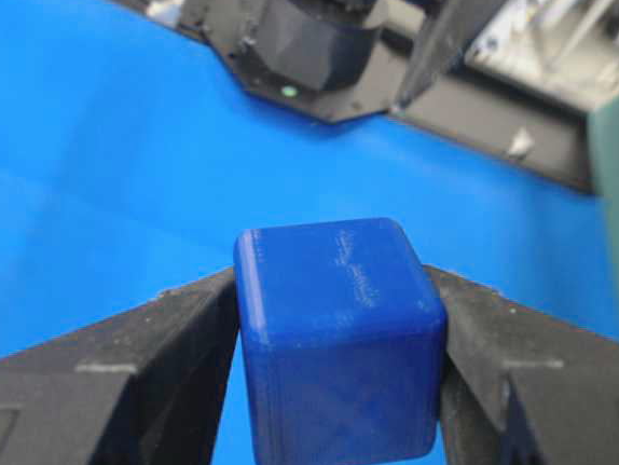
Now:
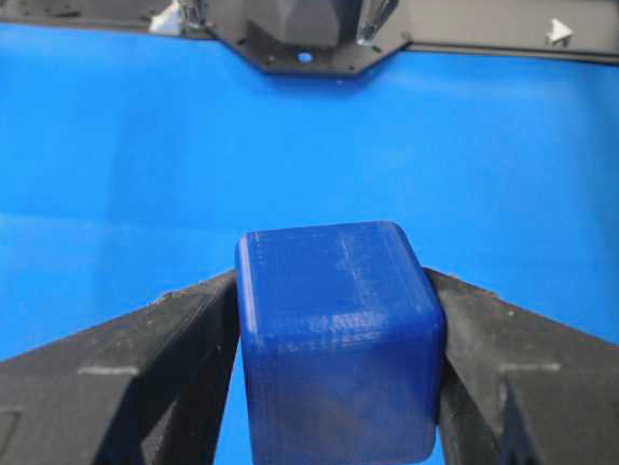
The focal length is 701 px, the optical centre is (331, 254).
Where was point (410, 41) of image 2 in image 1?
[387, 110]
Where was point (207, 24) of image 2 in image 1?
[204, 27]
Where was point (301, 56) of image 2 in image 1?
[285, 89]
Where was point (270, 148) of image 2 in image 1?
[233, 166]
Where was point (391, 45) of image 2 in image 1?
[369, 108]
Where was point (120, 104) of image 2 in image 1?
[96, 76]
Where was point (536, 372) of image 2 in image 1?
on the gripper
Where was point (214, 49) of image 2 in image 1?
[203, 53]
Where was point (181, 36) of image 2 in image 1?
[176, 30]
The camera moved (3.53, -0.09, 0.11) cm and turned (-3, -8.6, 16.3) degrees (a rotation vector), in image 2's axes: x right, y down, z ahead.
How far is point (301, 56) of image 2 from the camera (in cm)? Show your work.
Match in image 1: (285, 89)
Lens distortion: small
With the camera's turn undone = (285, 89) rotated by (3, 8.6, -16.3) degrees = (339, 56)
Disparity in x = 339 - 301 = 38 px
Pixels from centre = 339 - 331 = 8 px
Depth = (focal length · move right - pixels from centre · move ahead) / disparity = (701 · 3.53 - 8 · 0.11) / 38 = (2474.53 - 0.88) / 38 = 2473.65 / 38 = 65.1 cm
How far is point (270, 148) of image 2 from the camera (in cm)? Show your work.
Match in image 1: (233, 166)
Lens distortion: small
With the camera's turn undone = (233, 166) rotated by (3, 8.6, -16.3) degrees = (311, 146)
Disparity in x = 311 - 270 = 41 px
Pixels from centre = 311 - 331 = -20 px
Depth = (focal length · move right - pixels from centre · move ahead) / disparity = (701 · 3.53 - (-20) · 0.11) / 41 = (2474.53 - (-2.2)) / 41 = 2476.73 / 41 = 60.4 cm
